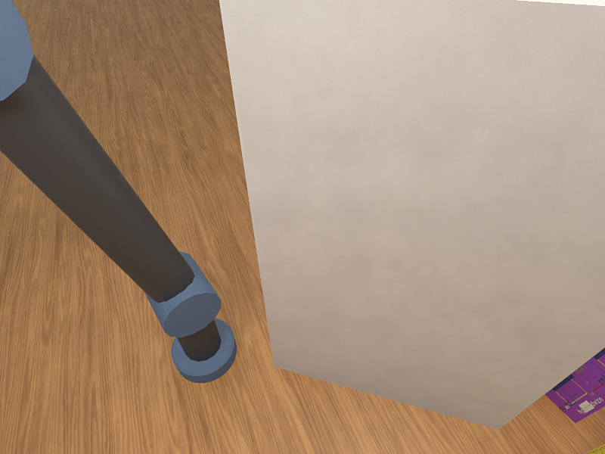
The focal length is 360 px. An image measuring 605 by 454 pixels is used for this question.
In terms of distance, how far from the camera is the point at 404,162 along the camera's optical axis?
0.255 metres

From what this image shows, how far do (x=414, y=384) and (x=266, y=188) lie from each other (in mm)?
351

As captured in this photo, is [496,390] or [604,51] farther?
[496,390]

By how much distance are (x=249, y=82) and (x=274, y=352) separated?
409 millimetres

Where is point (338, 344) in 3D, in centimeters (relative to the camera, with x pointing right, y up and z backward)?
(4.6, -15.2, -46.8)

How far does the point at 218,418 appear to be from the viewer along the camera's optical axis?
1.726 ft

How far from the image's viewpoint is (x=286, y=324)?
46.9 centimetres

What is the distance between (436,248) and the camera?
30.4 cm

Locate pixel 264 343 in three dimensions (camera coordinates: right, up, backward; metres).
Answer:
(-0.064, -0.195, -0.606)

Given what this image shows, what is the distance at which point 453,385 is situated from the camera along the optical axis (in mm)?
460

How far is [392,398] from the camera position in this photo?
1.767ft

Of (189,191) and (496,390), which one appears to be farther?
(189,191)

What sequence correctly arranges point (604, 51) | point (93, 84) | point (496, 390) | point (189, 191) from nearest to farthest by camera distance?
point (604, 51), point (496, 390), point (189, 191), point (93, 84)

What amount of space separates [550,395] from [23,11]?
2.658 m

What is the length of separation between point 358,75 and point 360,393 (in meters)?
0.478

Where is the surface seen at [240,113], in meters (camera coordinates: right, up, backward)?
(-0.045, 0.083, -0.264)

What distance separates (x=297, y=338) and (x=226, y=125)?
2.591ft

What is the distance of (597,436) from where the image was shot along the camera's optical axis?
1.663ft

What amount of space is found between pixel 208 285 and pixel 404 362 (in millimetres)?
263

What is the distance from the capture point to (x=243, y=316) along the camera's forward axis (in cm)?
64.2

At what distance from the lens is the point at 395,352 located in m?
0.443

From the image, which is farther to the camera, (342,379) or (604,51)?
(342,379)

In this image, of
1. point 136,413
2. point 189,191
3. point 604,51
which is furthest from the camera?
point 189,191
